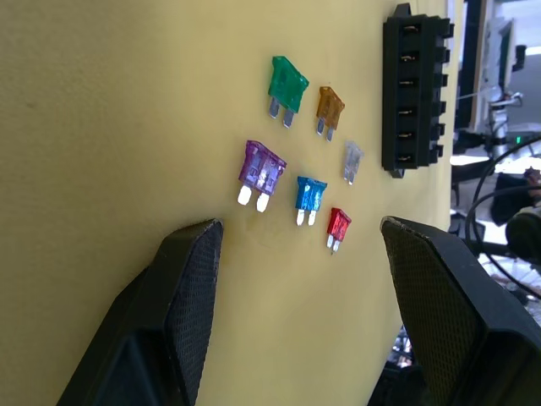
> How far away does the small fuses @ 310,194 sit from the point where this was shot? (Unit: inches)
5.4 inches
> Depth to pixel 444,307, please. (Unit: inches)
2.6 inches
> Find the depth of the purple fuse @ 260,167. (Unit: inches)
4.3 inches
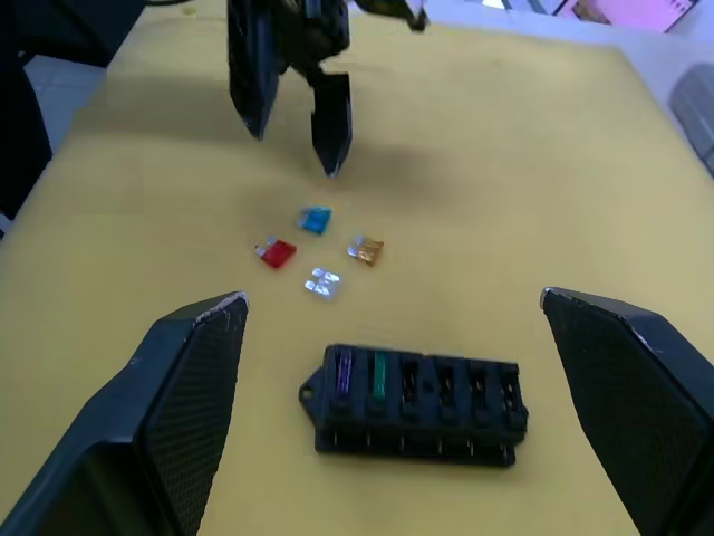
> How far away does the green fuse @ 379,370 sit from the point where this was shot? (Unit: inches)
7.7 inches
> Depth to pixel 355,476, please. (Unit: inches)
7.4 inches
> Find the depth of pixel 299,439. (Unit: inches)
7.7 inches
